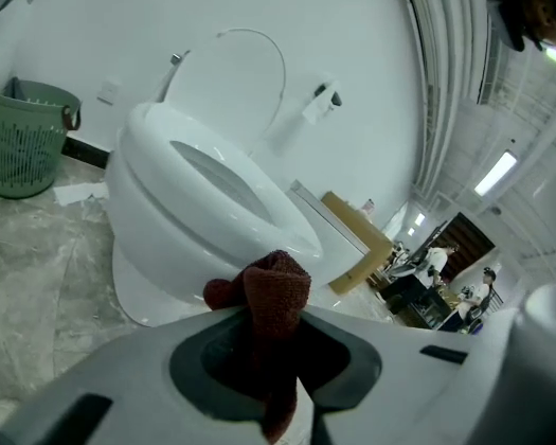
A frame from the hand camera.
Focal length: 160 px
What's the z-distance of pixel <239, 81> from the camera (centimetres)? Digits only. 40.5
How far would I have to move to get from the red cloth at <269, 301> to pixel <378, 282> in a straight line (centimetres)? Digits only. 399.6
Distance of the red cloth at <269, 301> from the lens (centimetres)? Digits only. 7.9
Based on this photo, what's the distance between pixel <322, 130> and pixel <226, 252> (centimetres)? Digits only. 130.1
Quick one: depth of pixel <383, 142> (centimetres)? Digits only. 163.6
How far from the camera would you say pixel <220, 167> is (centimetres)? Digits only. 40.9
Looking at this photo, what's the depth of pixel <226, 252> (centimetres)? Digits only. 11.2
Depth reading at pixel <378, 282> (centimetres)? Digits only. 311.5
